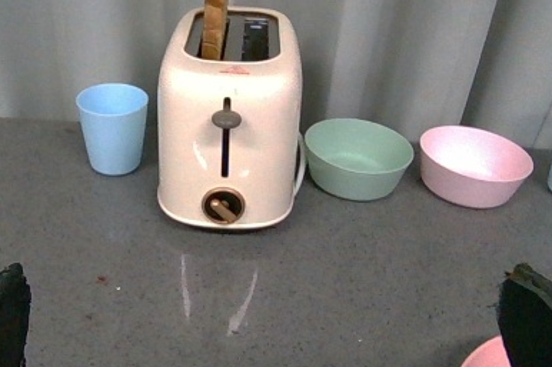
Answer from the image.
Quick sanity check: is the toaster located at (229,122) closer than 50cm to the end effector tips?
yep
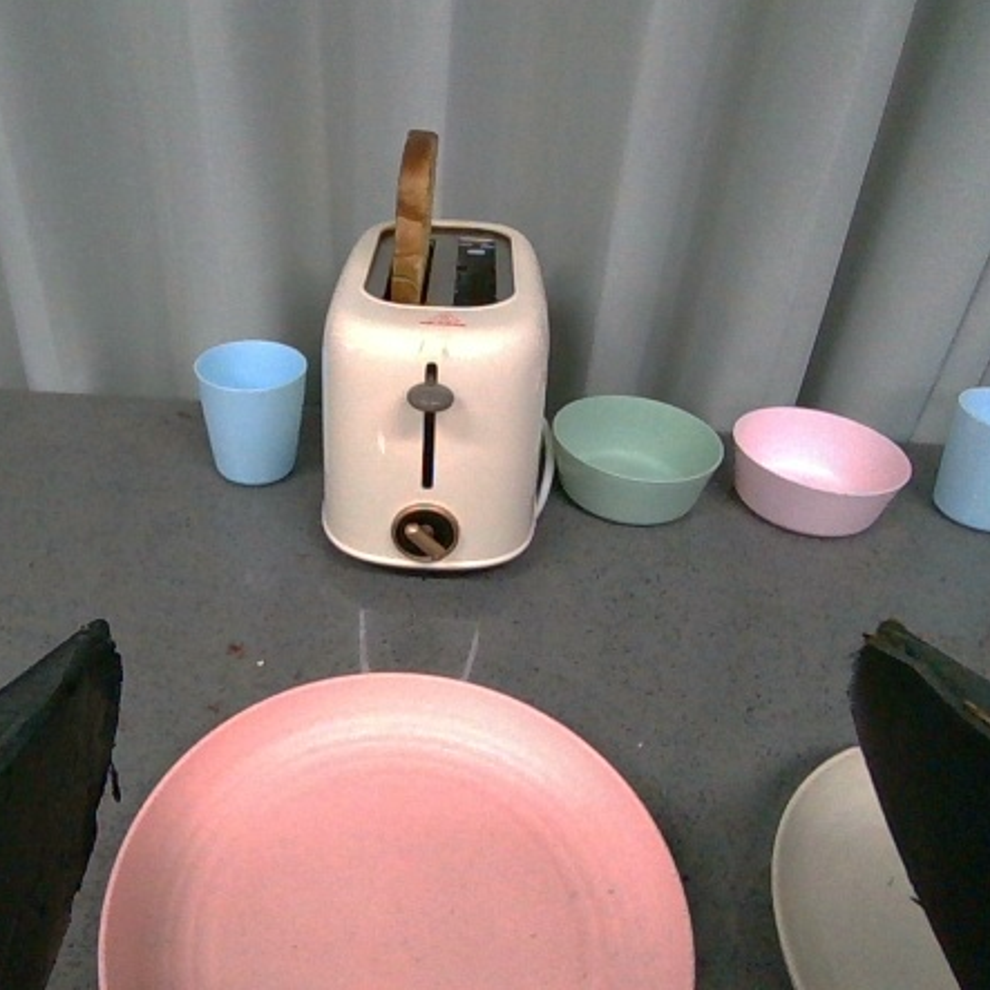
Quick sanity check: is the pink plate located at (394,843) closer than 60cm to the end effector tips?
yep
